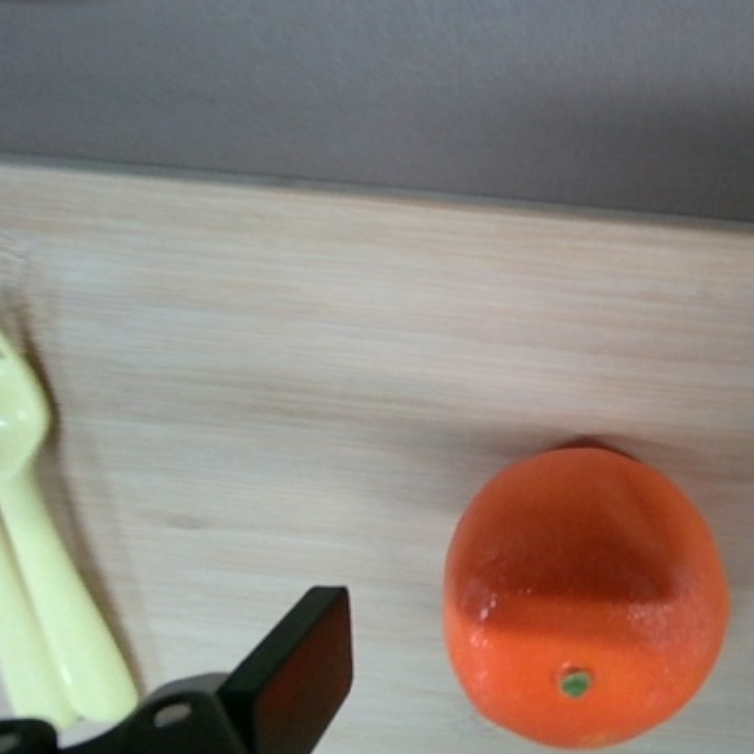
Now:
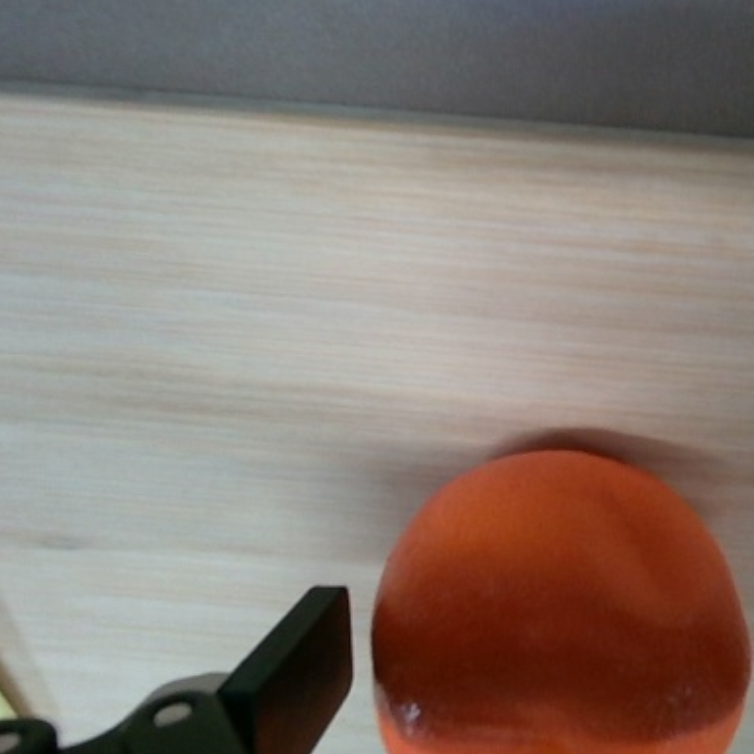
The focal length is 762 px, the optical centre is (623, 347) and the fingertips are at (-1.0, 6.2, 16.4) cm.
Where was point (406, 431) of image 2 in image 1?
[468, 435]
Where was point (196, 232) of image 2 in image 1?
[325, 280]
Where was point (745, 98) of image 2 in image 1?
[726, 191]
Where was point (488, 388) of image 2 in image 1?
[533, 401]
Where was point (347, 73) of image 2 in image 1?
[439, 167]
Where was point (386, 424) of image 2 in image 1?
[453, 428]
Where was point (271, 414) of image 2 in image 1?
[365, 419]
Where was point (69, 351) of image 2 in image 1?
[218, 368]
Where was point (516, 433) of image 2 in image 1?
[552, 437]
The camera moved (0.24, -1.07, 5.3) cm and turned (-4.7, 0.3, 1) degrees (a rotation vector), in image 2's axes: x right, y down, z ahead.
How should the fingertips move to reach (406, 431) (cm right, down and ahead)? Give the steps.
Match in image 1: (468, 435)
Lens distortion: small
Without the rotation = (468, 435) rotated by (4.7, -0.3, -1) degrees = (466, 375)
Parallax in x = 466 - 406 = 60 px
Pixels from centre = 466 - 623 = -157 px
Depth = (focal length × move right - pixels from centre × move ahead) / parallax = (762 × 0.24 - (-157) × 5.3) / 60 = (182.88 - (-832.1)) / 60 = 1014.98 / 60 = 16.9 cm
Right of the camera = (x - centre x) × depth / focal length = (406 - 623) × 16.9 / 762 = -4.8 cm
Down from the camera = (y - centre y) × depth / focal length = (431 - 347) × 16.9 / 762 = 1.9 cm
From the fingertips = (right, down, depth) - fingertips = (-4.8, 1.9, 16.9) - (-1.0, 6.2, 16.4) = (-3.8, -4.3, 0.5) cm
Between the fingers? no
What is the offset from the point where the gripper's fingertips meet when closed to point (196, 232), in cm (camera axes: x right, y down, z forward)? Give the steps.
Match in image 1: (325, 280)
Lens distortion: small
Without the rotation = (325, 280) rotated by (4.7, -0.3, -1) degrees = (316, 222)
Parallax in x = 316 - 196 = 120 px
Pixels from centre = 316 - 623 = -307 px
Depth = (focal length × move right - pixels from centre × move ahead) / parallax = (762 × 0.24 - (-307) × 5.3) / 120 = (182.88 - (-1627.1)) / 120 = 1809.98 / 120 = 15.1 cm
Right of the camera = (x - centre x) × depth / focal length = (196 - 623) × 15.1 / 762 = -8.5 cm
Down from the camera = (y - centre y) × depth / focal length = (232 - 347) × 15.1 / 762 = -2.3 cm
From the fingertips = (right, down, depth) - fingertips = (-8.5, -2.3, 15.1) - (-1.0, 6.2, 16.4) = (-7.5, -8.5, -1.3) cm
Between the fingers? no
